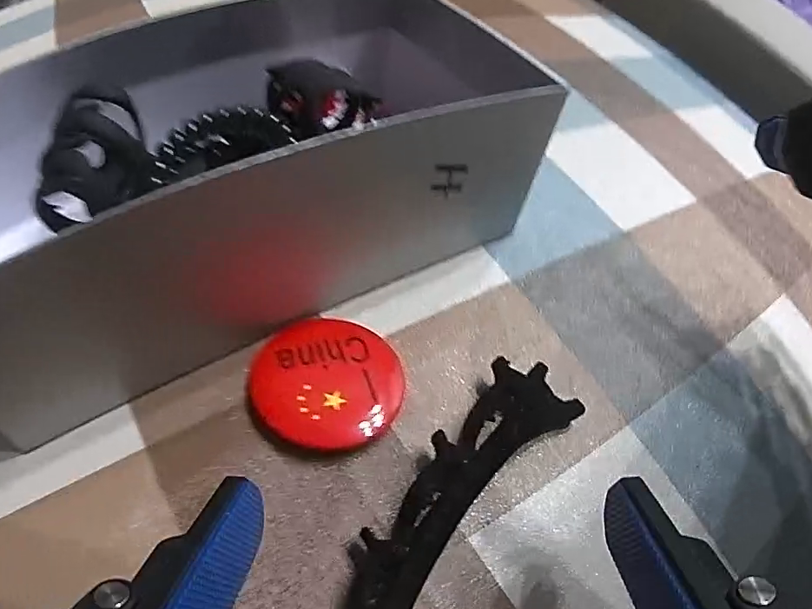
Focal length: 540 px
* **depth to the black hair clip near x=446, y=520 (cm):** 12
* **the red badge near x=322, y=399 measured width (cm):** 4
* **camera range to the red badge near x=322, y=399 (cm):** 14
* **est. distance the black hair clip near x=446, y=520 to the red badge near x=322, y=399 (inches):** 2
